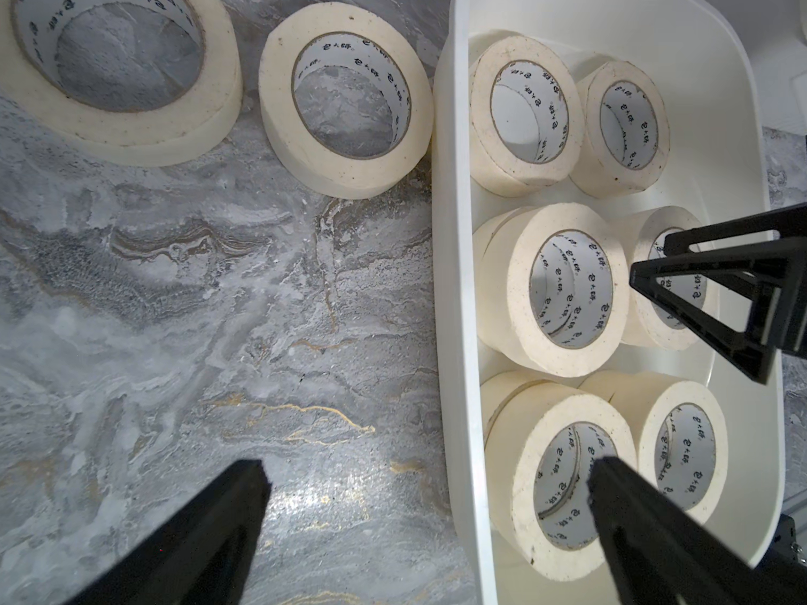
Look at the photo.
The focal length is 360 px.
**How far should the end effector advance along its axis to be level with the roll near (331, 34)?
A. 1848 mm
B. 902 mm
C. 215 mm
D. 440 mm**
C

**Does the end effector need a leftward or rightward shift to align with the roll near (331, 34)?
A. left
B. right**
A

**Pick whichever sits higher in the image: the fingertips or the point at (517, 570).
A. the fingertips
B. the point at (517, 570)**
A

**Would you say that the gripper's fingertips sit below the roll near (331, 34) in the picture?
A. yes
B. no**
A

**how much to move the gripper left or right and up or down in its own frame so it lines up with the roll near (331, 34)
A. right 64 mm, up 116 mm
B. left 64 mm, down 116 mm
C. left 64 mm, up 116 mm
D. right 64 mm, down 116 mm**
C

